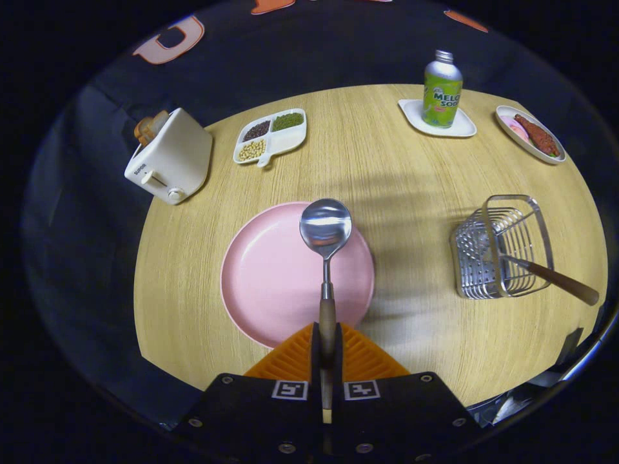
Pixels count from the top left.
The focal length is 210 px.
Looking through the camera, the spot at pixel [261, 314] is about 10.1 inches away.
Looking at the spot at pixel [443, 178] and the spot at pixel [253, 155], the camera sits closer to the spot at pixel [443, 178].
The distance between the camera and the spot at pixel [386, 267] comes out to 9.3 inches.
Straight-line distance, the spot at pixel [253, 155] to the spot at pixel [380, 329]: 15.4 inches.
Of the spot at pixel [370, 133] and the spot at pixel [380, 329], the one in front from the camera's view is the spot at pixel [380, 329].
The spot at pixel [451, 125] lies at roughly 10.6 inches from the camera.
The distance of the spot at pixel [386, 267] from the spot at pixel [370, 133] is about 10.5 inches.
